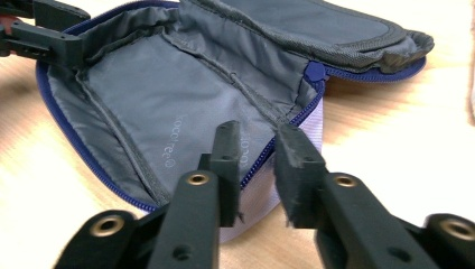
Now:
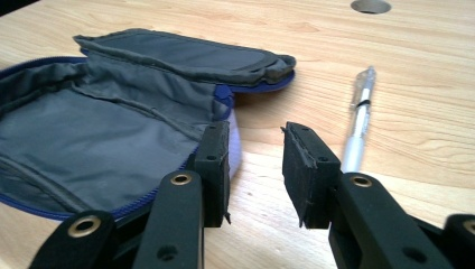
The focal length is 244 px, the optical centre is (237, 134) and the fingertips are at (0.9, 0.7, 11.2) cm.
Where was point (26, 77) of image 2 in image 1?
[124, 20]
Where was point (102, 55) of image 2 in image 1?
[193, 2]
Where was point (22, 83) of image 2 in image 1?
[121, 25]
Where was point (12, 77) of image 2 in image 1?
[114, 19]
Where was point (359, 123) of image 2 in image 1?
out of view
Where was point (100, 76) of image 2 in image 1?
[188, 26]
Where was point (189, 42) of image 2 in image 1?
out of view
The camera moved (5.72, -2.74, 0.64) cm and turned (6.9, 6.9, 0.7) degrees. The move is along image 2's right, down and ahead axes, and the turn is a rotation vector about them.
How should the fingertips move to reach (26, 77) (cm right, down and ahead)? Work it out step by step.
Same point in image 1: (124, 20)
Lens distortion: small
Without the rotation = (124, 20) rotated by (-6.9, -6.9, -0.7) degrees = (91, 50)
Disparity in x = 91 − 26 = 65 px
Pixels from centre = 91 − 237 = -146 px
Depth = (focal length × move right − pixels from centre × move ahead) / disparity = (244 × 5.72 − (-146) × 0.64) / 65 = (1395.68 − (-93.44)) / 65 = 1489.12 / 65 = 22.9 cm
Right of the camera ≈ -20.0 cm
Down from the camera ≈ -5.3 cm
From the fingertips = (right, down, depth) − fingertips = (-20.0, -5.3, 22.9) − (0.9, 0.7, 11.2) = (-20.9, -6.0, 11.7) cm
If I closed now, would that point be between the fingertips? no
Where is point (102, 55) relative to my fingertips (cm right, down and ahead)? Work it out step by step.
Same point in image 1: (193, 2)
Lens distortion: small
Without the rotation = (193, 2) rotated by (-6.9, -6.9, -0.7) degrees = (164, 35)
Disparity in x = 164 − 102 = 62 px
Pixels from centre = 164 − 237 = -73 px
Depth = (focal length × move right − pixels from centre × move ahead) / disparity = (244 × 5.72 − (-73) × 0.64) / 62 = (1395.68 − (-46.72)) / 62 = 1442.4 / 62 = 23.3 cm
Right of the camera = (x − centre x) × depth / focal length = (102 − 237) × 23.3 / 244 = -12.9 cm
Down from the camera = (y − centre y) × depth / focal length = (55 − 134) × 23.3 / 244 = -7.5 cm
From the fingertips = (right, down, depth) − fingertips = (-12.9, -7.5, 23.3) − (0.9, 0.7, 11.2) = (-13.8, -8.2, 12.1) cm
If I closed now, would that point be between the fingertips? no
